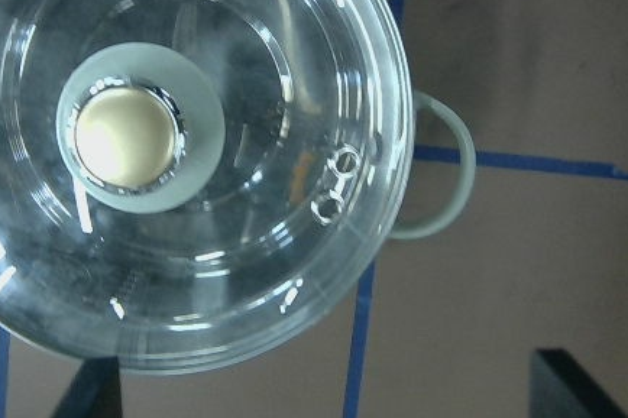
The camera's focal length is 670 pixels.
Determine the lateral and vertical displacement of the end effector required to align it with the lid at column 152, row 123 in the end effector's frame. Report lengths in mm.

To line the gripper up with the lid at column 152, row 123 in its own frame, it should move 55mm left and 49mm up.

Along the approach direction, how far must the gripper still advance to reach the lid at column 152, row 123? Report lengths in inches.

Only counting the approach direction, the lid at column 152, row 123 is forward of the fingertip plane by 3.6in.

